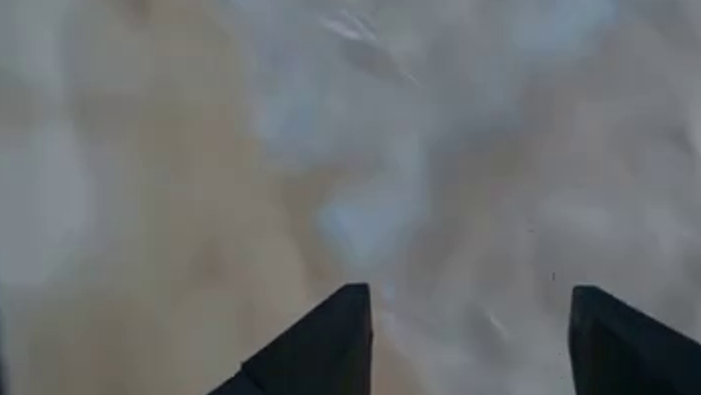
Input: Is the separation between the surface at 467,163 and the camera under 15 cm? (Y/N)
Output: N
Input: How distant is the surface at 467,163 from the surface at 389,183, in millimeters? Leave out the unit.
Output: 33
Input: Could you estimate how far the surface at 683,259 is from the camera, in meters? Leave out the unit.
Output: 0.176
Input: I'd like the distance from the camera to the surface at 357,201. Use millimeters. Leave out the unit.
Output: 251
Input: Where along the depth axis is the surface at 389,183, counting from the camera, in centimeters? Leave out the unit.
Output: 24.3
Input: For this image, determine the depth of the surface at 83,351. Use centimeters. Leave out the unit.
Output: 35.6
